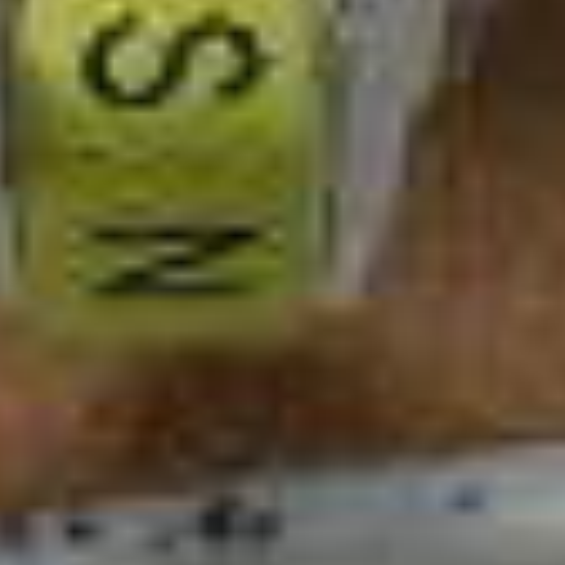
Pixel <127, 396> from pixel <235, 531>, distance (inches)?
Answer: 1
Please estimate how far pixel <558, 127> lies from pixel <208, 544>. Give it in inches.
Answer: 5
Estimate the camera's range to pixel <558, 127>. Give it in inches.
Answer: 12
Find the distance between pixel <235, 369> and the camera. Give it in inches.
Answer: 9
Depth estimate for pixel <235, 531>, please. Give it in inches.
Answer: 8
Distance from camera to pixel <127, 396>: does it exceed 20 inches? Reply YES or NO.
Answer: NO
Given 3.8 inches, is pixel <33, 491> nearer the camera than that? Reply YES or NO.
Answer: NO
Tell me the distance from the viewpoint to pixel <208, 544>. Give it in inches.
Answer: 8
